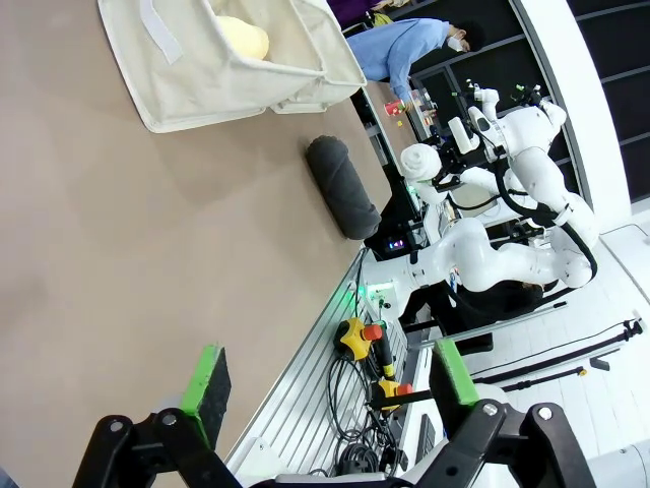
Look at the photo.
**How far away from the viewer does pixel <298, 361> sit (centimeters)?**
72.0 centimeters

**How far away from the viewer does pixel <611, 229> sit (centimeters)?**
341.3 centimeters

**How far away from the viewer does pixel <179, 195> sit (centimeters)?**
38.0 centimeters

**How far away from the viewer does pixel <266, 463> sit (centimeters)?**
53.3 centimeters

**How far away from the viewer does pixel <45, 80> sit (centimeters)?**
24.9 centimeters

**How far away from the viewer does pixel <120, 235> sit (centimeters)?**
30.0 centimeters

